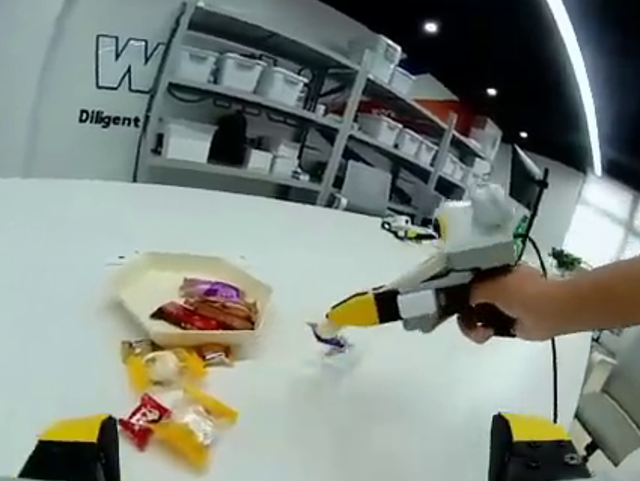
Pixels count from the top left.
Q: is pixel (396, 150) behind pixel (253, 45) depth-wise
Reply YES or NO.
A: YES
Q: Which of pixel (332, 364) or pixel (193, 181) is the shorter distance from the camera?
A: pixel (332, 364)
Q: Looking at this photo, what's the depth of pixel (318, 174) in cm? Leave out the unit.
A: 311
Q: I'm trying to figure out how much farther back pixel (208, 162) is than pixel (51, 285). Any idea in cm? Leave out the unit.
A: 194
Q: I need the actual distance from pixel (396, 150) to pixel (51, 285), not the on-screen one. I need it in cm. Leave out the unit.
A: 318
